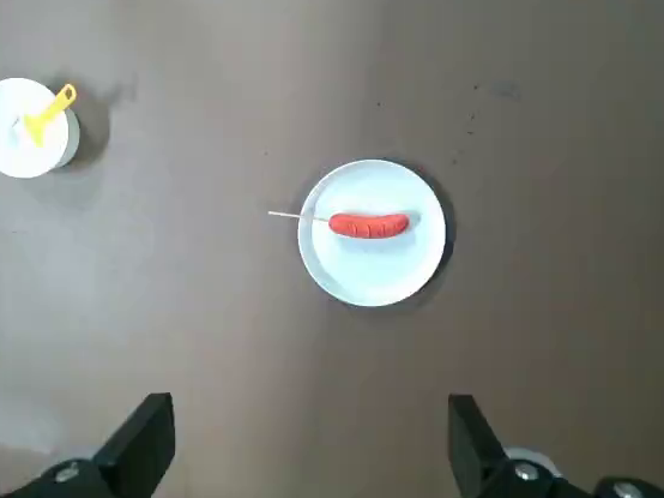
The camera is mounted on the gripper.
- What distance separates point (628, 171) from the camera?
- Roughly 56.8 centimeters.
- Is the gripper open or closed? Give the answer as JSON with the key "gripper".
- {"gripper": "open"}
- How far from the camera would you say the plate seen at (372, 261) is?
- Depth: 59.9 centimeters.
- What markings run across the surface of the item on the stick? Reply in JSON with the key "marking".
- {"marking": "slanted score lines"}
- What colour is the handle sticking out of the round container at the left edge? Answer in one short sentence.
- The handle is yellow.
